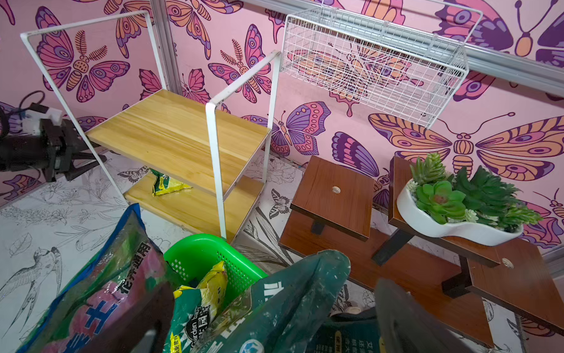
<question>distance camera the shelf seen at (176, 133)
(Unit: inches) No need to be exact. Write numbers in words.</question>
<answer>Sixteen inches</answer>
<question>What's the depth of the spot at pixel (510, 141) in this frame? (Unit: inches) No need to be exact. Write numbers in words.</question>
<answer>Seventeen inches</answer>
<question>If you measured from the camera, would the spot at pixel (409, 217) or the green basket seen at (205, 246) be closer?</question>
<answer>The spot at pixel (409, 217)</answer>
